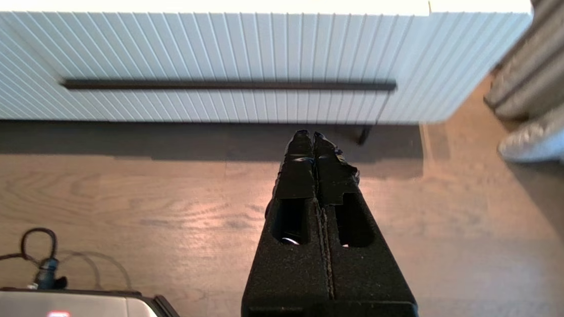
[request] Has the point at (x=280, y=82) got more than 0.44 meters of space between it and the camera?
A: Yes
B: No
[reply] A
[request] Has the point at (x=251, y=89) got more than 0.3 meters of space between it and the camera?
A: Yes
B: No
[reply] A
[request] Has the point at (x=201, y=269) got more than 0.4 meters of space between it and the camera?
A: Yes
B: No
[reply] A
